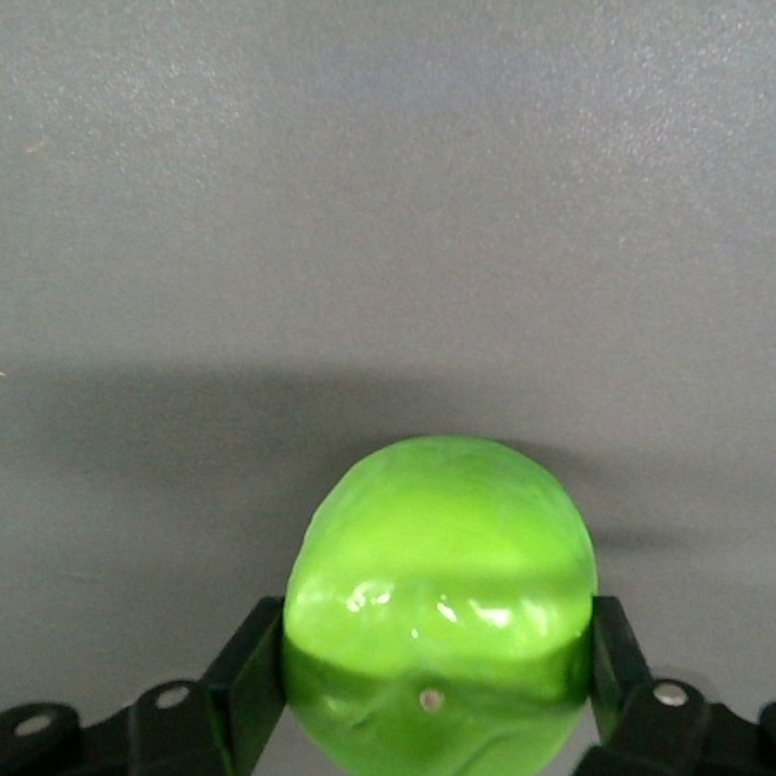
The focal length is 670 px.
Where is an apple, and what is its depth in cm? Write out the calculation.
Location: (436, 654)
Edges: (286, 606), (587, 633)
Size in pixels = √((587 − 286)² + (633 − 606)²) = 302 px
Actual size ≈ 6.2 cm
Depth = focal length × actual size ÷ size in pixels = 670 × 6.2 ÷ 302 = 13.8 cm
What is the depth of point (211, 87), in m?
0.172
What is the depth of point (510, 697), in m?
0.128
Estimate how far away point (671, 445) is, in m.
0.189
